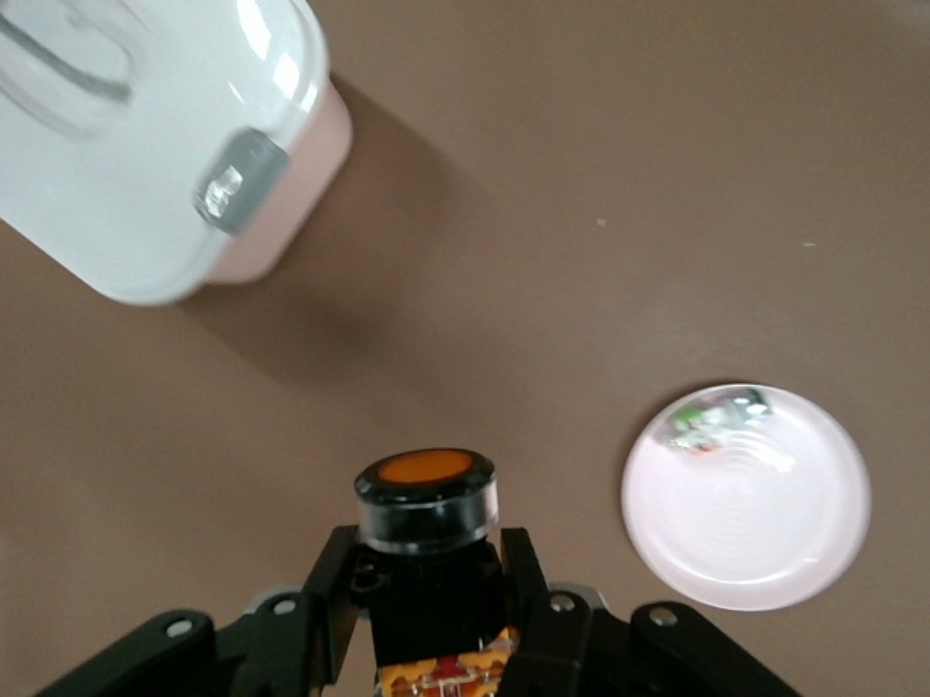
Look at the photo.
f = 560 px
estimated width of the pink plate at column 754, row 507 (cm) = 19.3
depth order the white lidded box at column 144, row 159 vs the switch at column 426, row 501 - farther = white lidded box
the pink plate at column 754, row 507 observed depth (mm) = 464
